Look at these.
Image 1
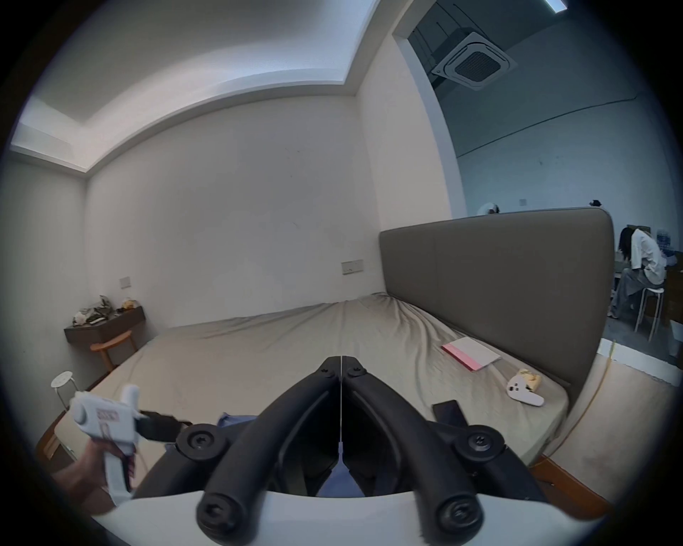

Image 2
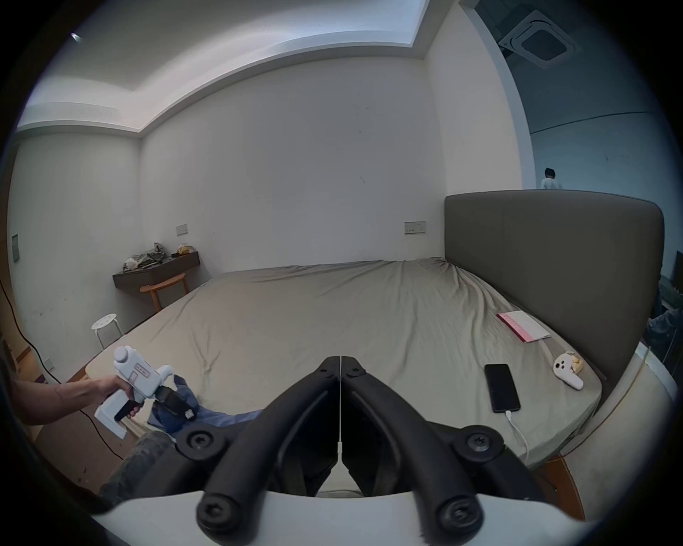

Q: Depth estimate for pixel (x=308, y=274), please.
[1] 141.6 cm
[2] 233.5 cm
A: [1] 141.6 cm
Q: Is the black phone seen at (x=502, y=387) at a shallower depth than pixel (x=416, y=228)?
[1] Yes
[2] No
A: [1] Yes
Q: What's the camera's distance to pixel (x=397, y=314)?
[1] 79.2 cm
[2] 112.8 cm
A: [1] 79.2 cm
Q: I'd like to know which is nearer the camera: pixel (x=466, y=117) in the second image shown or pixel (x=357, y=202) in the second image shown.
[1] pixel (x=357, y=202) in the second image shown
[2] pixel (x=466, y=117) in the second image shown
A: [2] pixel (x=466, y=117) in the second image shown
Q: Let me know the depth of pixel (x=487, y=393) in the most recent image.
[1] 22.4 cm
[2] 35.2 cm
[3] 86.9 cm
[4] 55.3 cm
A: [2] 35.2 cm
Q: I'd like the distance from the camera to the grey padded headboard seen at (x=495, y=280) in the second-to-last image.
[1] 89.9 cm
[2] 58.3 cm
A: [2] 58.3 cm
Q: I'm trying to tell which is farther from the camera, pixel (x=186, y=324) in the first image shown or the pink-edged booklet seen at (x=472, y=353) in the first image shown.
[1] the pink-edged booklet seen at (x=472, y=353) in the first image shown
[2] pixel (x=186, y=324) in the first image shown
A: [2] pixel (x=186, y=324) in the first image shown
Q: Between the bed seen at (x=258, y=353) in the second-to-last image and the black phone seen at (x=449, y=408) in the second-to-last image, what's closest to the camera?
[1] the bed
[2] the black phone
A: [2] the black phone
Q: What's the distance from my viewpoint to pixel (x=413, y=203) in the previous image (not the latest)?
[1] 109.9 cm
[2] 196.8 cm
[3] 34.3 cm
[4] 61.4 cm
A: [1] 109.9 cm
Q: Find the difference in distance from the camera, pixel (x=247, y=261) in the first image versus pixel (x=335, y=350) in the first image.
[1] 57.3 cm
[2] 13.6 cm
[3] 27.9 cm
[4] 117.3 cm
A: [1] 57.3 cm
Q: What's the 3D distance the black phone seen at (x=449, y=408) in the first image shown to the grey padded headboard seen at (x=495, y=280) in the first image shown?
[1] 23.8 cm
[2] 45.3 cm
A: [2] 45.3 cm
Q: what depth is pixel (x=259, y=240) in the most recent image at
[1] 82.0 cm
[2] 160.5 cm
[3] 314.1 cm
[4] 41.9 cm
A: [2] 160.5 cm
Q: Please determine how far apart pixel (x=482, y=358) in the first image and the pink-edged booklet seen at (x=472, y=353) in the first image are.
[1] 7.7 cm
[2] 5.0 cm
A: [2] 5.0 cm
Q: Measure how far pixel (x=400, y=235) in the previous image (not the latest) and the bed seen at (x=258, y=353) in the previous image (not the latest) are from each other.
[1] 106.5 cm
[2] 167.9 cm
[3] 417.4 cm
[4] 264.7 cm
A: [1] 106.5 cm
